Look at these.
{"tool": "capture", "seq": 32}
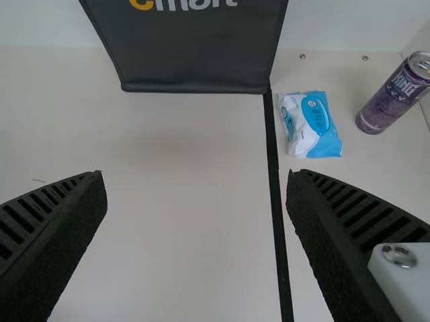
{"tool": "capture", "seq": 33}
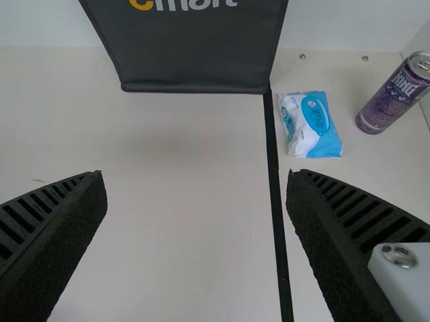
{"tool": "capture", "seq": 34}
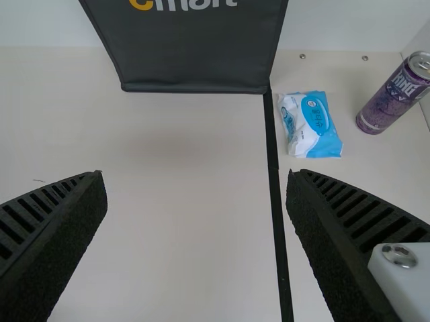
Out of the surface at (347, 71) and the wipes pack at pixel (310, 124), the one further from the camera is the surface at (347, 71).
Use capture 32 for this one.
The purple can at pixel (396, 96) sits 41 cm from the camera.
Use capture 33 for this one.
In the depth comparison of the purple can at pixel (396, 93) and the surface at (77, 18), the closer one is the purple can at pixel (396, 93).
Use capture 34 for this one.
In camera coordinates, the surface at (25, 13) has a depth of 52 cm.
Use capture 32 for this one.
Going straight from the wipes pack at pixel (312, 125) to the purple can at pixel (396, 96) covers 13 cm.
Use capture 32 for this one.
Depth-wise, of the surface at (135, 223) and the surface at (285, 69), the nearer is the surface at (135, 223).
